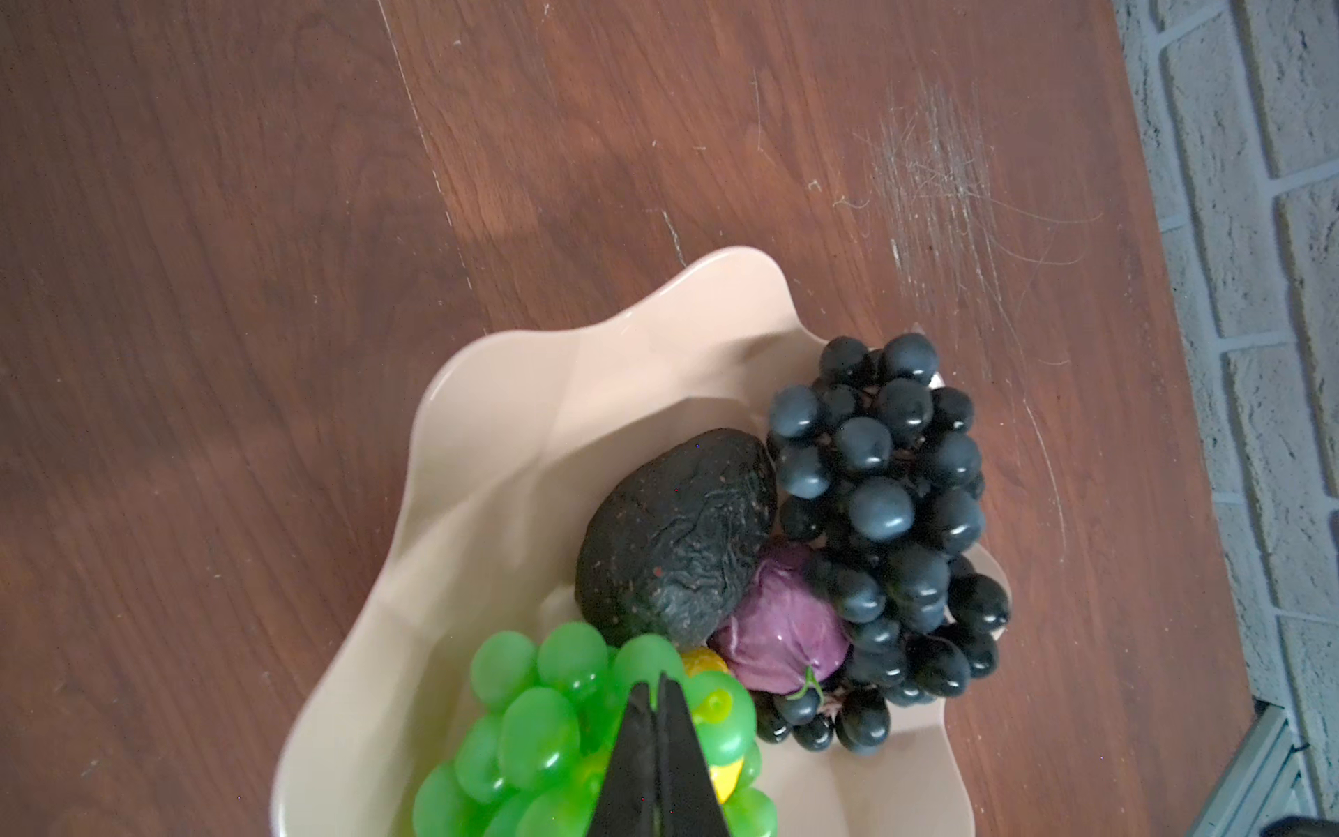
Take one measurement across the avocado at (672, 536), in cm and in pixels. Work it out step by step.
Real size ~ 5.9 cm
Edges: (598, 508), (755, 568)
Apparent size = sqrt((755 - 598)**2 + (568 - 508)**2) = 168 px
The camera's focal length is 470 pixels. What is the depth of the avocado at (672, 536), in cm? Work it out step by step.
Distance from the camera = focal length * real size / apparent size = 470 * 5.9 / 168 = 16.5 cm
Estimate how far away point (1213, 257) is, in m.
0.431
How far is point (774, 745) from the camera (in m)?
0.204
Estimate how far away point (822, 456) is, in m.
0.158
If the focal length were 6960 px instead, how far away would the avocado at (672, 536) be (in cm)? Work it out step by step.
Distance from the camera = focal length * real size / apparent size = 6960 * 5.9 / 168 = 244.4 cm
